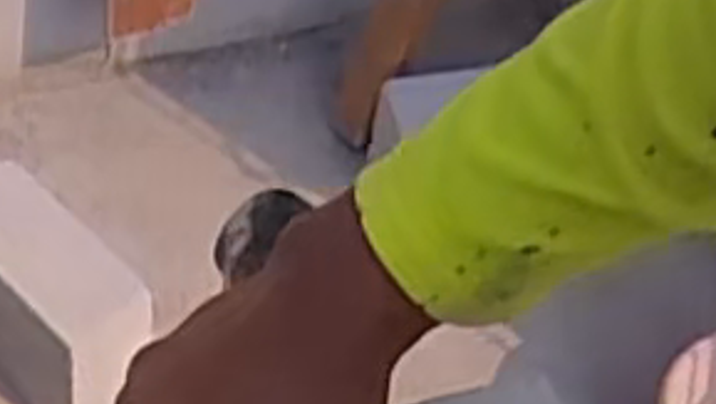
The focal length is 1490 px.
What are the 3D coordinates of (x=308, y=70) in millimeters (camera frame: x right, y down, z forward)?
(-64, -166, 1917)

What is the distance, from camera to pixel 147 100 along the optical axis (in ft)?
5.93

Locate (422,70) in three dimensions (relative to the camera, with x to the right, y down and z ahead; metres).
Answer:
(0.069, -0.143, 1.662)

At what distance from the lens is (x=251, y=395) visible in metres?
0.47

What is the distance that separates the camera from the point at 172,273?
161.4 centimetres

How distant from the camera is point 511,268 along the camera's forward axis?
0.47m

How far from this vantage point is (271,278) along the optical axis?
487mm

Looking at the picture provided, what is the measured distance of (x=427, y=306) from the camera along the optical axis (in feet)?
1.55

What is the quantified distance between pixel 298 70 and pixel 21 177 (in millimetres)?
536

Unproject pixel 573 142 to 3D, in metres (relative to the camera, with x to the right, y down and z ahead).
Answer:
(0.063, -0.017, 0.456)

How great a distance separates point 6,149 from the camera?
1758 mm

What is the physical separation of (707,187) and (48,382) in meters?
1.05

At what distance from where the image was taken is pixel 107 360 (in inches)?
54.41

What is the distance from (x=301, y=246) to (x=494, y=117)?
0.08 metres

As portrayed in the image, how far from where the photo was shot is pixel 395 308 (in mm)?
477

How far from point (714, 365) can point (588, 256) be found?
1.02 metres

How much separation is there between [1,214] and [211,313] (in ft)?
3.05
